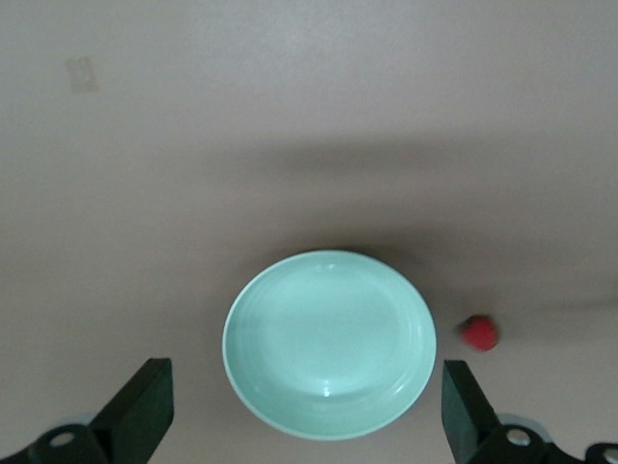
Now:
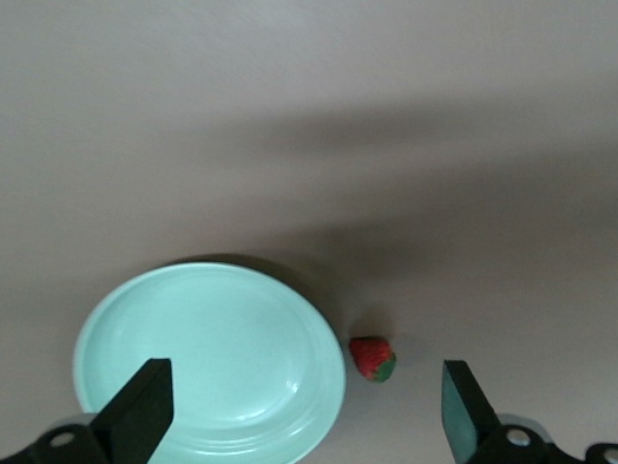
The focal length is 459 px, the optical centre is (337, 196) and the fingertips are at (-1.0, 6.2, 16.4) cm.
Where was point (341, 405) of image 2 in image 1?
[433, 369]
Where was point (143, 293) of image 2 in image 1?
[272, 280]
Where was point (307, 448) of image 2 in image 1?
[407, 404]
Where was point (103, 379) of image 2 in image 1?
[240, 359]
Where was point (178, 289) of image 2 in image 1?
[300, 276]
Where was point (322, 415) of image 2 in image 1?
[418, 375]
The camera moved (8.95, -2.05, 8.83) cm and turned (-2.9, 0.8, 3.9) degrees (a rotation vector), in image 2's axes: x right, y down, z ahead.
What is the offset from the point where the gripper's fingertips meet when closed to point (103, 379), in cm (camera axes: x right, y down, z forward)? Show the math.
In image 1: (240, 359)
Lens distortion: small
With the camera's turn undone = (240, 359) rotated by (2.9, -0.8, -3.9) degrees = (245, 340)
Disparity in x = 245 − 103 = 142 px
Pixels from centre = 245 − 337 = -92 px
Depth = (focal length × move right − pixels from centre × move ahead) ÷ disparity = (459 × 8.95 − (-92) × 8.83) ÷ 142 = (4108.05 − (-812.36)) ÷ 142 = 4920.41 ÷ 142 = 34.7 cm
Right of the camera ≈ -18.0 cm
Down from the camera ≈ 14.0 cm
From the fingertips = (right, down, depth) − fingertips = (-18.0, 14.0, 34.7) − (-1.0, 6.2, 16.4) = (-17.0, 7.8, 18.3) cm
Would closing now pinch that exact spot? no
